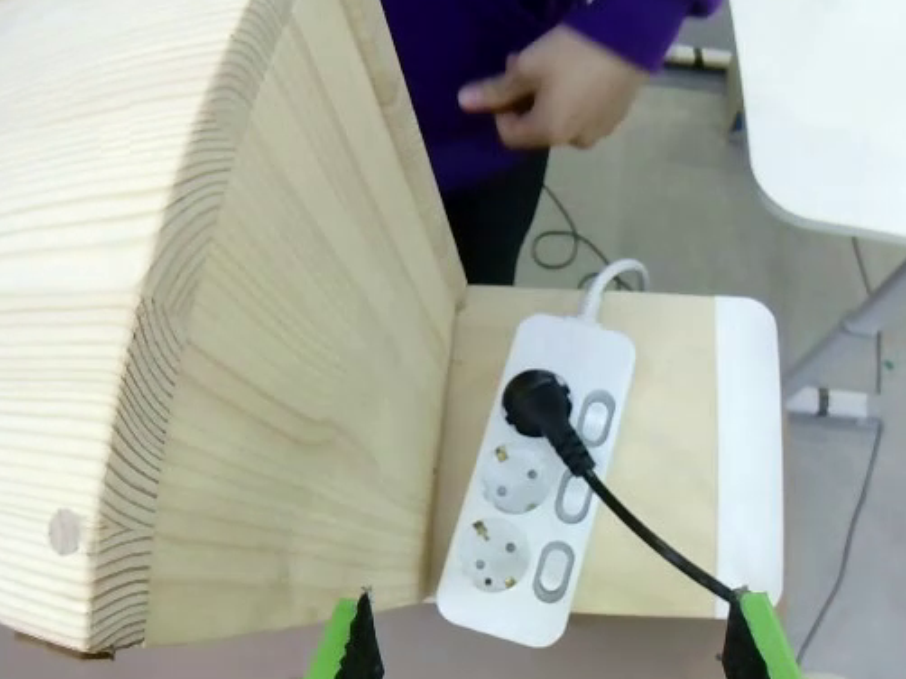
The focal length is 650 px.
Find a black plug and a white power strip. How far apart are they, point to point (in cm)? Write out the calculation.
Black plug: pixel (536, 398), depth ≈ 33.0 cm
White power strip: pixel (517, 557), depth ≈ 33.1 cm
Gap across the image ≈ 8.2 cm
Depth gap = 33.1 - 33.0 = 0.1 cm
Distance = sqrt(gap across the image^2 + depth gap^2) = sqrt(8.2^2 + 0.1^2) = 8.2 cm
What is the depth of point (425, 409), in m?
0.344
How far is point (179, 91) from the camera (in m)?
0.109
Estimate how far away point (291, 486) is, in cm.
18.0
